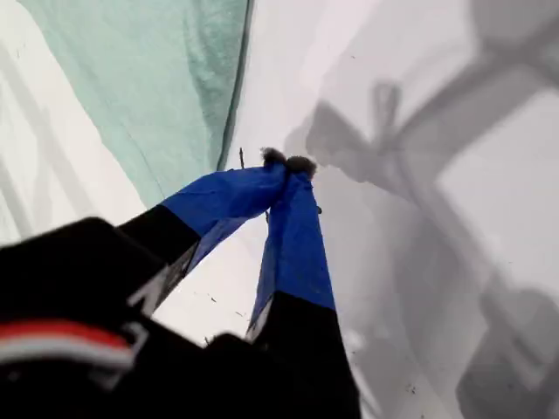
the spot at pixel [499, 195] distance from viewpoint: 16.1 centimeters
camera range to the spot at pixel [346, 66]: 19.4 centimeters
depth order the spot at pixel [238, 125] vs the spot at pixel [414, 368] - farther: the spot at pixel [238, 125]
depth reading for the spot at pixel [458, 339]: 18.1 centimeters
the spot at pixel [191, 126] observed depth: 26.4 centimeters
lens-to-spot at pixel [359, 13] distance: 18.6 centimeters
